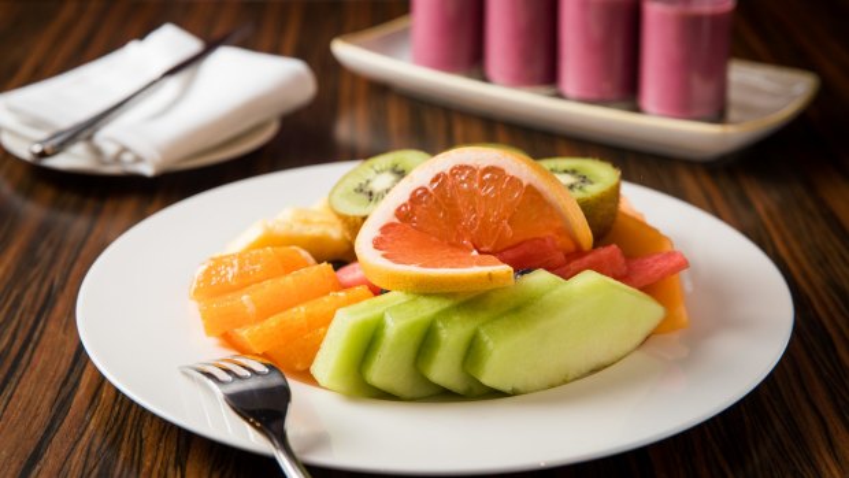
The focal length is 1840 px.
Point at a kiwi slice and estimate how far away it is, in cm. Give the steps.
Pixel: (373, 181)
Edge pixels: (333, 208), (422, 151)
Apparent size = sqrt((422 - 333)^2 + (208 - 151)^2) = 106 px
True size ≈ 4.6 cm
Depth = focal length * true size / apparent size = 1840 * 4.6 / 106 = 79.8 cm
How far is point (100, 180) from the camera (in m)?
0.923
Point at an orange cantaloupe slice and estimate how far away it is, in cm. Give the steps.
Pixel: (295, 329)
Edge pixels: (243, 352), (371, 293)
Apparent size = sqrt((371 - 243)^2 + (352 - 293)^2) = 141 px
True size ≈ 5.3 cm
Depth = focal length * true size / apparent size = 1840 * 5.3 / 141 = 69.2 cm
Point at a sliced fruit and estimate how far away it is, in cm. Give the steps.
Pixel: (464, 222)
Edge pixels: (358, 252), (568, 195)
Apparent size = sqrt((568 - 358)^2 + (252 - 195)^2) = 218 px
True size ≈ 8.5 cm
Depth = focal length * true size / apparent size = 1840 * 8.5 / 218 = 71.7 cm
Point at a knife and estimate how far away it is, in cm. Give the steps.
Pixel: (114, 108)
Edge pixels: (32, 158), (245, 26)
Apparent size = sqrt((245 - 32)^2 + (158 - 26)^2) = 251 px
True size ≈ 12.3 cm
Depth = focal length * true size / apparent size = 1840 * 12.3 / 251 = 90.2 cm
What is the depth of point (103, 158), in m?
0.914
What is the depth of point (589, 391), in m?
0.665
